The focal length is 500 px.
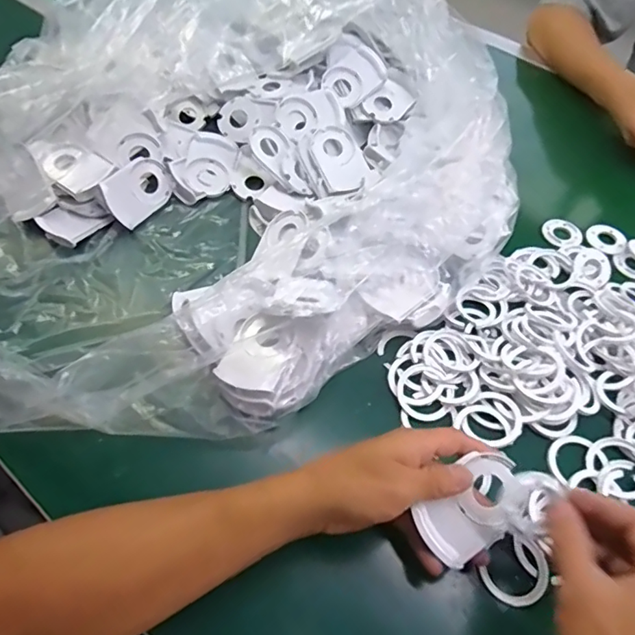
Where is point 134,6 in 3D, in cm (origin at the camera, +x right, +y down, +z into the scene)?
(-19.1, -32.4, 52.3)

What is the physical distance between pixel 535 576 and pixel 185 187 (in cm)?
51.9

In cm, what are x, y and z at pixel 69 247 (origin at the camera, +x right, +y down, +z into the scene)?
(-27.5, -7.7, 55.6)

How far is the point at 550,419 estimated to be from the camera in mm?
434

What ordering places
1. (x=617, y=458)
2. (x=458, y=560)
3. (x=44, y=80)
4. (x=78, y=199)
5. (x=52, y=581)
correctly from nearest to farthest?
(x=52, y=581) → (x=458, y=560) → (x=617, y=458) → (x=44, y=80) → (x=78, y=199)

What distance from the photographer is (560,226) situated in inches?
23.31

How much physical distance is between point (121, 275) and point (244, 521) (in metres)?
0.300

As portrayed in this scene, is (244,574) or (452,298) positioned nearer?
(244,574)

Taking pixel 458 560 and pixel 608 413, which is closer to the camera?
pixel 458 560

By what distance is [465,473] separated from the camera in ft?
1.173

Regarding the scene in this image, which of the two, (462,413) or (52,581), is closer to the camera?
(52,581)

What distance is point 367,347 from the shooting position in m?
0.487

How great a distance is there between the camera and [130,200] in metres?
0.565

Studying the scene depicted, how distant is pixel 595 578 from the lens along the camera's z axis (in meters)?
0.287

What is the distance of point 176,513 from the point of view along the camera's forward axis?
34.9 centimetres

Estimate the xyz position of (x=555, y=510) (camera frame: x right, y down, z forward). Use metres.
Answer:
(0.155, 0.126, 0.327)

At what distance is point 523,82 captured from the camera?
913 mm

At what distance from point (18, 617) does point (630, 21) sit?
1.018 meters

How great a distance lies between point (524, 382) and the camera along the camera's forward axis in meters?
0.451

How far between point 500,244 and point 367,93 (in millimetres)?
264

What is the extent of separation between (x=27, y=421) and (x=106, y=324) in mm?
114

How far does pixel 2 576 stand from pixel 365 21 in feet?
2.341

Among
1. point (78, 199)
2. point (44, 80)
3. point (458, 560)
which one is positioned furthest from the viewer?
point (78, 199)
